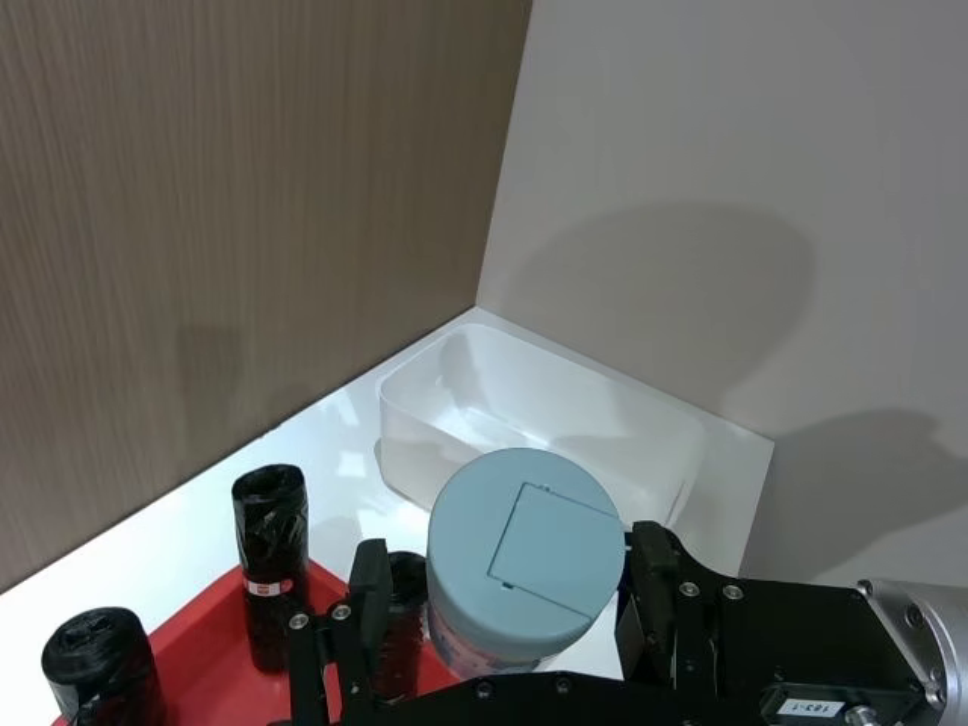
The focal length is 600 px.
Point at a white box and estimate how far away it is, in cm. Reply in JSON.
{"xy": [481, 392], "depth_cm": 74.0}
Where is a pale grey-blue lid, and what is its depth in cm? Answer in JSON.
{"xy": [525, 543], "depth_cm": 16.8}
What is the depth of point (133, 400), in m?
0.49
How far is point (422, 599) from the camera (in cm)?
34.0
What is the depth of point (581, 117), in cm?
77.3
